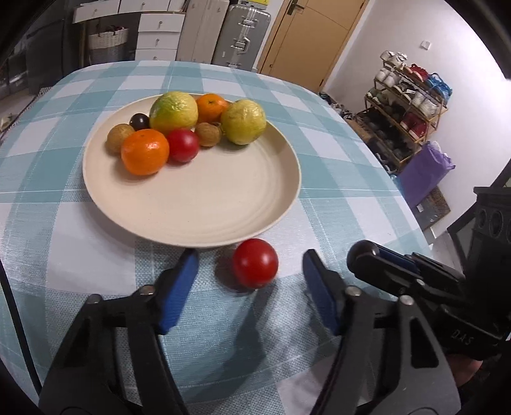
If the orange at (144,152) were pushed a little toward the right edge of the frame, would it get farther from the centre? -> no
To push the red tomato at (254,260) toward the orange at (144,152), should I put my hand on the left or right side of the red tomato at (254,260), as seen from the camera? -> right
